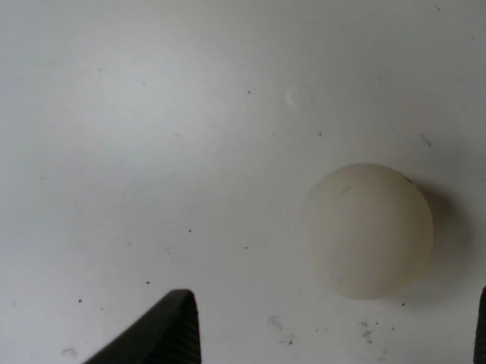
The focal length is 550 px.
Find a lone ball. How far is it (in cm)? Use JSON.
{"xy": [368, 230], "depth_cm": 15.0}
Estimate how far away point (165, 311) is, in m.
0.103
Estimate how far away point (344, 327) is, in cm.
18.5
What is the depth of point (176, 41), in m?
0.205
